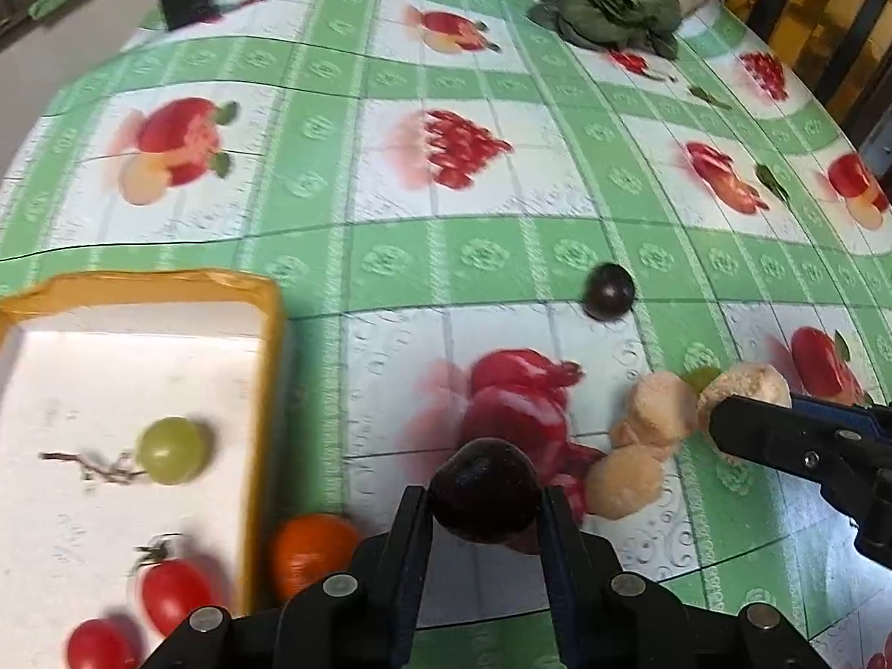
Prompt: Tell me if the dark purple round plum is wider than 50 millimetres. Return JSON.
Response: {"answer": false}

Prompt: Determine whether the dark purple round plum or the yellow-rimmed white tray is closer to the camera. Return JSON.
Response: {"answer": "dark purple round plum"}

